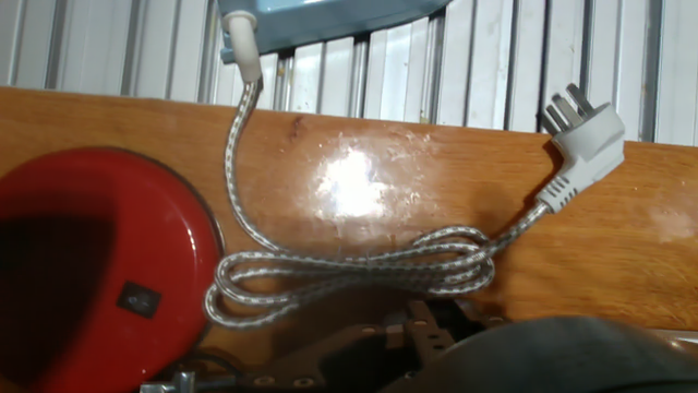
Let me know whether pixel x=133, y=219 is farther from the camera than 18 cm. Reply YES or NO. YES
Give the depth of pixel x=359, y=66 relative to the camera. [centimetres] roughly 30.4 cm
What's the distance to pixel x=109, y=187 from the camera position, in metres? roughly 0.263 m
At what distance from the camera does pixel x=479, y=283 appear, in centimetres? roughly 28.7 cm
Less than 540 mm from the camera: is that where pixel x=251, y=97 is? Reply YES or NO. YES
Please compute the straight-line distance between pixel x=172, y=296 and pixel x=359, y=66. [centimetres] roughly 17.1 cm
